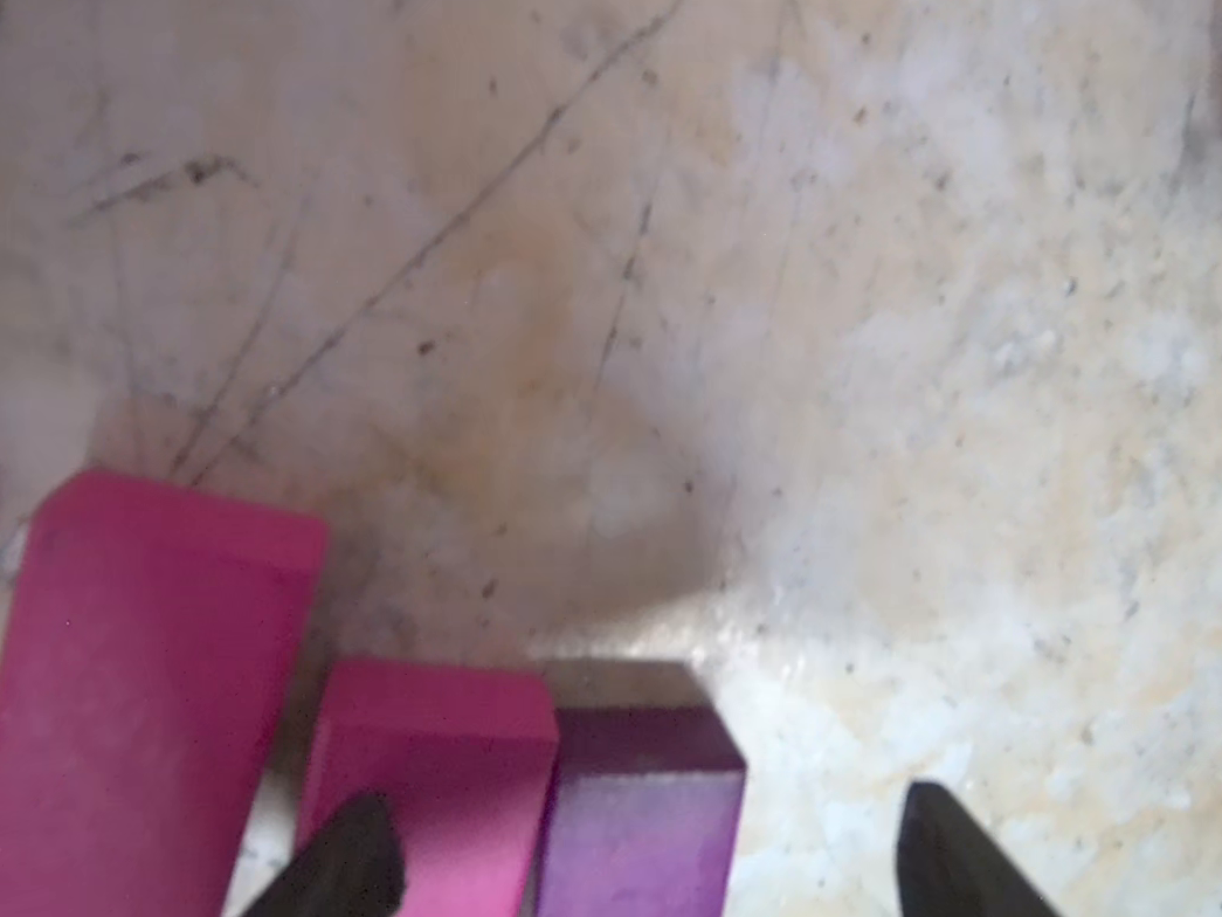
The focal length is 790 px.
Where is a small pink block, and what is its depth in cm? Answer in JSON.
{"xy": [442, 783], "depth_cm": 9.9}
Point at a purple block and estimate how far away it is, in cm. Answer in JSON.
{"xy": [625, 903], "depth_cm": 11.1}
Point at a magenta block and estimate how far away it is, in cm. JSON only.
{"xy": [112, 756], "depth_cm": 8.7}
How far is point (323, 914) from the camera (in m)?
0.076
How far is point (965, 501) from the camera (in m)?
0.130
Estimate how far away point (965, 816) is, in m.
0.087
